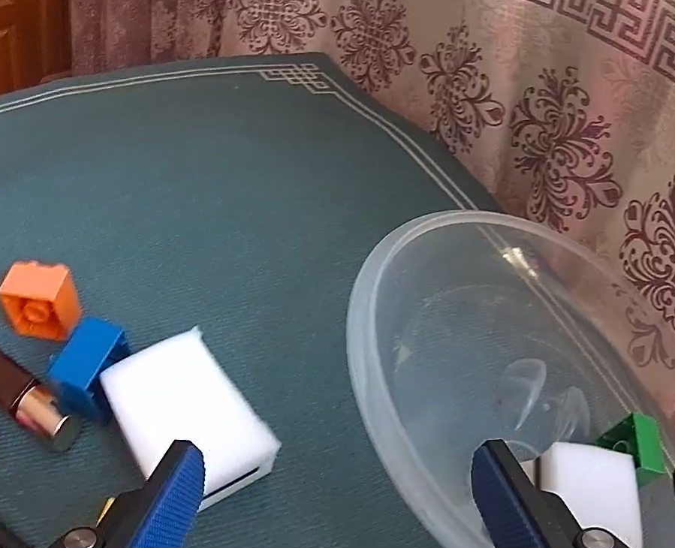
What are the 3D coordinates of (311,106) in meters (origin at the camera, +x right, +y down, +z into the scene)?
(-0.024, -0.158, 0.415)

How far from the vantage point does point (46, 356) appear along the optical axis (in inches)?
7.07

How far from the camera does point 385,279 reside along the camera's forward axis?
0.682 ft

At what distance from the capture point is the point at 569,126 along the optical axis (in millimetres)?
264

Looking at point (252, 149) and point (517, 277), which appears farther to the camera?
point (252, 149)

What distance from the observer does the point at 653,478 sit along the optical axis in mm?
164

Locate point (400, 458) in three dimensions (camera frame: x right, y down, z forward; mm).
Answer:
(20, 58, 137)

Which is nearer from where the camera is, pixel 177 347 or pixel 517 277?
pixel 177 347

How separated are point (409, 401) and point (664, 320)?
0.602ft

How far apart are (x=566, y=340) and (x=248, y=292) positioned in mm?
185

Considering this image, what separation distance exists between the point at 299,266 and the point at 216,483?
13.5 centimetres

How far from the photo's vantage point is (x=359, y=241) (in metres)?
0.28

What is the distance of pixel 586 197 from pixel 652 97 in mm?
87

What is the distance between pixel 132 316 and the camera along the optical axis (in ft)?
0.68

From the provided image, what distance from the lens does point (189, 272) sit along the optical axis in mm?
233

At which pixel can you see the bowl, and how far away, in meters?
(381, 381), 0.156 meters

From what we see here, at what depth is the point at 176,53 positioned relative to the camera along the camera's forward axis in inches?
26.31

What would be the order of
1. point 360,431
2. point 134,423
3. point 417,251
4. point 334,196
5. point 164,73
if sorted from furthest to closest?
point 164,73, point 334,196, point 417,251, point 360,431, point 134,423
